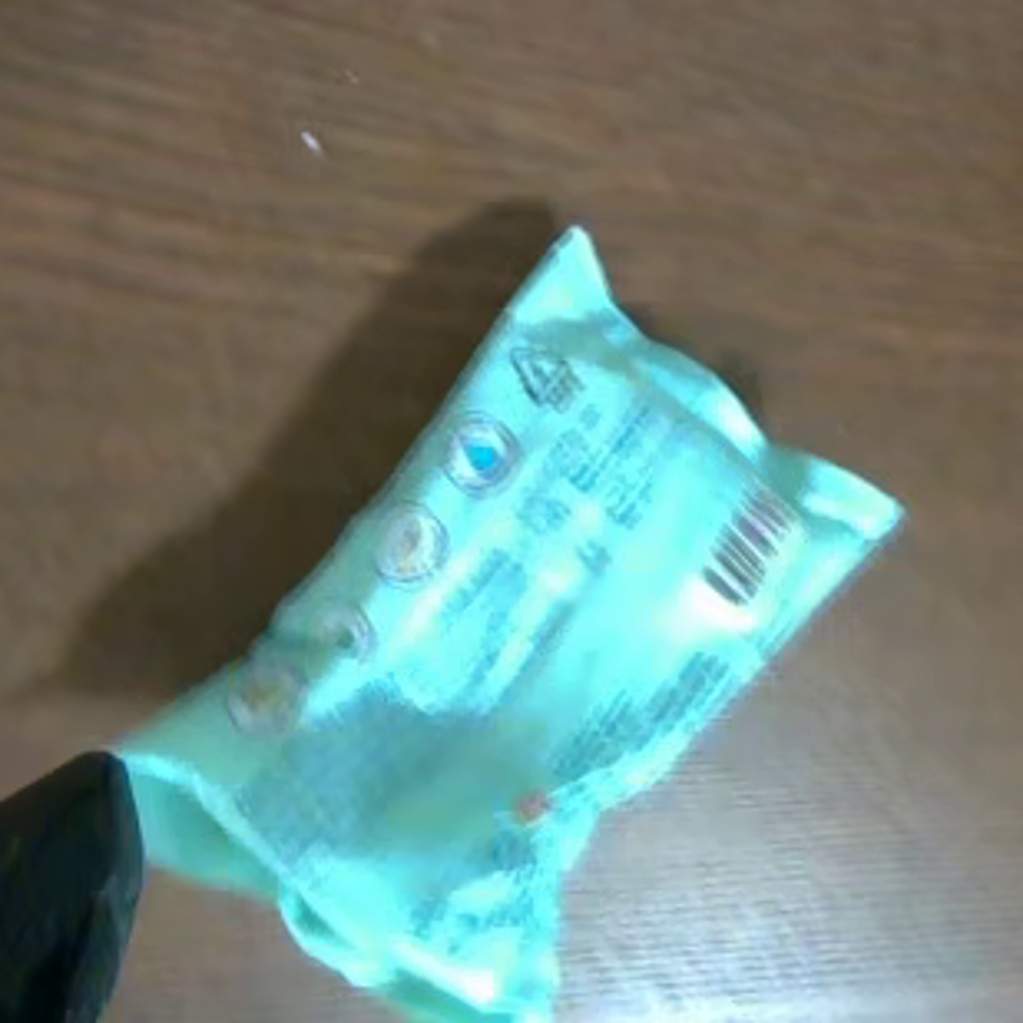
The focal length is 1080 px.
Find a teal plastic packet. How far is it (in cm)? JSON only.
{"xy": [594, 554], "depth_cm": 17.7}
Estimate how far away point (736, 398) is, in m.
0.23
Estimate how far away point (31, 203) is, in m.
0.18
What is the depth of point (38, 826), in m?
0.08
